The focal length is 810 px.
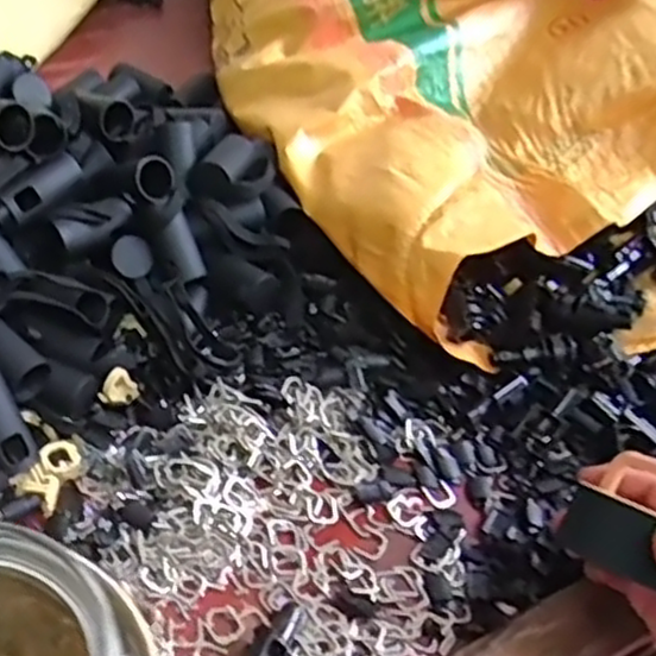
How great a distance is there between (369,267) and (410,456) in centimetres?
13.4

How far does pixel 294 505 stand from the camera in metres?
0.501

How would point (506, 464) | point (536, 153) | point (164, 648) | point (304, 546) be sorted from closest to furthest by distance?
1. point (164, 648)
2. point (304, 546)
3. point (506, 464)
4. point (536, 153)

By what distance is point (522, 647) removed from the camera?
44.9 cm

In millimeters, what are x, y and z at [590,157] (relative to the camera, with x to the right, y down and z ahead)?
(198, -132, 669)

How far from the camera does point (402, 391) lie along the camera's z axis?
562mm

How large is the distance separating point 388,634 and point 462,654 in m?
0.040

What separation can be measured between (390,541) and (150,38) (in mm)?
633

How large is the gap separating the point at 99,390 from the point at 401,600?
0.225 m

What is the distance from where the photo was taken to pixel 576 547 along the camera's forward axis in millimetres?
428

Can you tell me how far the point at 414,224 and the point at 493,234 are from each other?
5.1 centimetres

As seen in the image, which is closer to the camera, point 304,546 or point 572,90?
point 304,546

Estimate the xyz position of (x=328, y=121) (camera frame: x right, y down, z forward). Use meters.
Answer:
(-0.003, -0.160, 0.640)

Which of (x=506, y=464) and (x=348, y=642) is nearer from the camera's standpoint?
(x=348, y=642)

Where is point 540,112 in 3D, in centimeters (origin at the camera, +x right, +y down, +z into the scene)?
(16.2, -16.9, 67.1)

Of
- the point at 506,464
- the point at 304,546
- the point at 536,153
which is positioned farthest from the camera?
the point at 536,153

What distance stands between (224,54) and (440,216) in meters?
0.316

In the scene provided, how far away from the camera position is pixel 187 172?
595 mm

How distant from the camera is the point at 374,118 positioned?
66.5 centimetres

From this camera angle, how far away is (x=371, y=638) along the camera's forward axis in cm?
45.0

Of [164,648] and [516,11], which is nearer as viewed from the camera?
[164,648]

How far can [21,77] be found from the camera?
1.914 ft

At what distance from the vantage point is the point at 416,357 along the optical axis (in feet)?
1.879
